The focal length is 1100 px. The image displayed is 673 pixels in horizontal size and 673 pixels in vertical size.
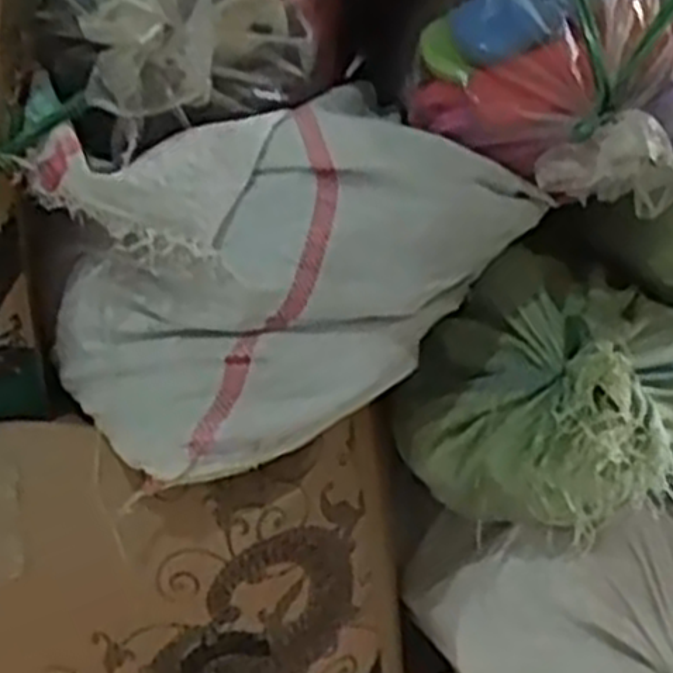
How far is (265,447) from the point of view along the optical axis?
0.89 metres

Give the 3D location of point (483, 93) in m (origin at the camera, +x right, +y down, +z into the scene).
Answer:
(0.121, -0.201, 0.901)

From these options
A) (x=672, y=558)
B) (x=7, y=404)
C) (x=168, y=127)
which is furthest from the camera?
(x=672, y=558)

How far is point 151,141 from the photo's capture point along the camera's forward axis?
0.82 metres

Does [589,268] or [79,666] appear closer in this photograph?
[79,666]

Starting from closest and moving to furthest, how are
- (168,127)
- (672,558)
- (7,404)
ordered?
(168,127) → (7,404) → (672,558)

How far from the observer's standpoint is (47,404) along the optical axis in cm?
95.5

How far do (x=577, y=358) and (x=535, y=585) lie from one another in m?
0.27

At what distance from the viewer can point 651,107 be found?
86.4 centimetres

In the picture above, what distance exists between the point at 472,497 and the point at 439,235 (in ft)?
0.91

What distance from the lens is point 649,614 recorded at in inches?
40.60

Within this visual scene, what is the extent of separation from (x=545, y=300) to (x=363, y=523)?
0.862 feet

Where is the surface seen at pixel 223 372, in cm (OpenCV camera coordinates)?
(-8.8, 2.8, 85.6)

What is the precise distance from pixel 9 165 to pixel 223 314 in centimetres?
19.7

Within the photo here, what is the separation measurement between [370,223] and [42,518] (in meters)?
0.36

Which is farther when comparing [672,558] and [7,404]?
[672,558]

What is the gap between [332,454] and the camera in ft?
3.11

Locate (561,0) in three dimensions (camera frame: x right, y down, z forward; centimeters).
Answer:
(18.8, -28.1, 90.9)

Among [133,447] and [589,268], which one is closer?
[133,447]

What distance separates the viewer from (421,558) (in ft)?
3.81

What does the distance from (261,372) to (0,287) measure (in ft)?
0.72

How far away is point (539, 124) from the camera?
89.3cm

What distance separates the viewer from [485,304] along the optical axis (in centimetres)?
106.8
